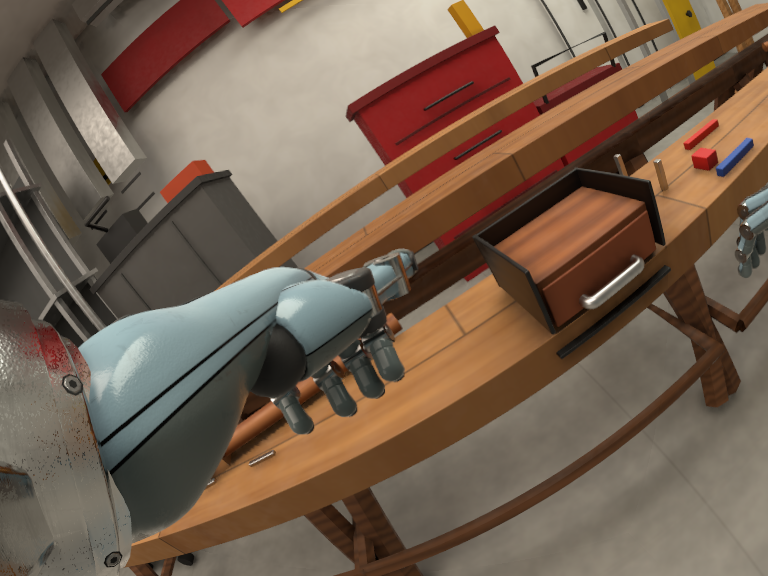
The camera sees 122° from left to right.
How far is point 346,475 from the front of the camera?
451mm

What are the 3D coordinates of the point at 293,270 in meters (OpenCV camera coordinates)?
(-0.037, -0.007, 0.143)

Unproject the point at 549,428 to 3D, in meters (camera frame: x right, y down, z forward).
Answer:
(0.633, 0.538, 1.216)

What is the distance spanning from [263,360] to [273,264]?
3.899ft

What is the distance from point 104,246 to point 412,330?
2514 millimetres

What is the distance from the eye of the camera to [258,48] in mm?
2662

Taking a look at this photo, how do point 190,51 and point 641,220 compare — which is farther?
point 190,51

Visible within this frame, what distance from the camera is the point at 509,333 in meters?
0.462

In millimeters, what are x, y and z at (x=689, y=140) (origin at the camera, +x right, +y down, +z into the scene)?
(604, -292, 493)

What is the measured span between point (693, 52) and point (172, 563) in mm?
2943

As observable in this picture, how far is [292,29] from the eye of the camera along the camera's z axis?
8.652ft

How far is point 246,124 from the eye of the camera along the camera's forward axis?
2917 mm

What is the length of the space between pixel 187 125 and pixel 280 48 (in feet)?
3.681

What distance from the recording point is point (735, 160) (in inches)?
14.74

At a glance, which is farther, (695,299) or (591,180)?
(695,299)

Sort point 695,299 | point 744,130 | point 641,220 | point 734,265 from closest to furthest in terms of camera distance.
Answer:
point 641,220 → point 744,130 → point 695,299 → point 734,265

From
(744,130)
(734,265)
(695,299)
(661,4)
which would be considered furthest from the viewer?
(661,4)

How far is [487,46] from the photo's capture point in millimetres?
1894

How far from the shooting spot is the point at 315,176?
3183mm

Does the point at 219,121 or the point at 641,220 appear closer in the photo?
the point at 641,220

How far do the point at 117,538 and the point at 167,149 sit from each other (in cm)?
375.0

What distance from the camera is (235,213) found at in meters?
2.167

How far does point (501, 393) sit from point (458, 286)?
211.3cm
